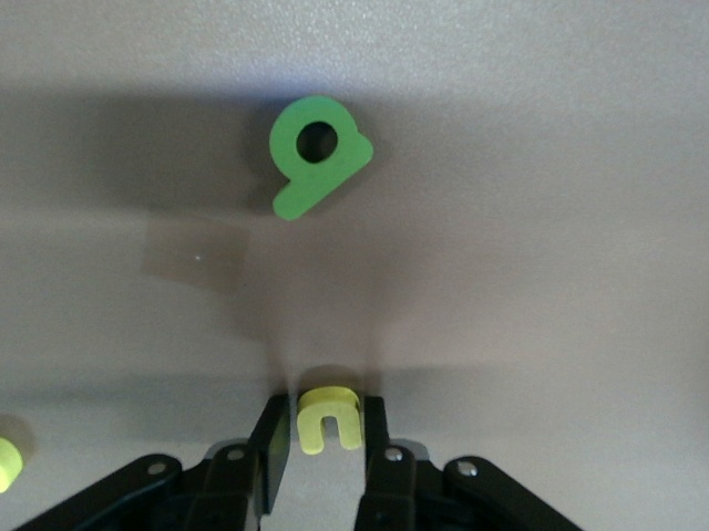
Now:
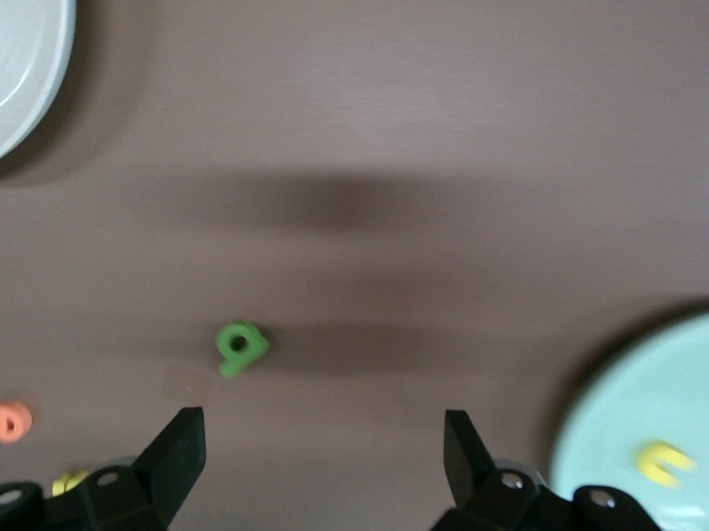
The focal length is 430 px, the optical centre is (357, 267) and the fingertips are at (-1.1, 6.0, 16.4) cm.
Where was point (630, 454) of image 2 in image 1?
out of view
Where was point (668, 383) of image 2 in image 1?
out of view
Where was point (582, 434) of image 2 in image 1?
out of view
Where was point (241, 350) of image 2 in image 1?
[320, 159]
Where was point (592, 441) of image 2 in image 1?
out of view
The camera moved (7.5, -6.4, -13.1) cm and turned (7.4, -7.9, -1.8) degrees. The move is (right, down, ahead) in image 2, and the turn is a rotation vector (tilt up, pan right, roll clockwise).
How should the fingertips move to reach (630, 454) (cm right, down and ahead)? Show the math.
Match in image 1: out of view, so can't triangulate
Depth by eye ≈ 25.3 cm
Right of the camera ≈ 16.3 cm
Down from the camera ≈ 11.2 cm
From the fingertips = (right, down, depth) − fingertips = (16.3, 11.2, 25.3) − (-1.1, 6.0, 16.4) = (17.4, 5.2, 8.9) cm
Would the fingertips close on that exact spot? no
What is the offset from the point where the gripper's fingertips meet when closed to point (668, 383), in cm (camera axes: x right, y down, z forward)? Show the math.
Match in image 1: out of view, so can't triangulate
Depth by eye ≈ 24.0 cm
Right of the camera ≈ 17.6 cm
Down from the camera ≈ 6.6 cm
From the fingertips = (right, down, depth) − fingertips = (17.6, 6.6, 24.0) − (-1.1, 6.0, 16.4) = (18.7, 0.6, 7.6) cm
Would the fingertips close on that exact spot? no
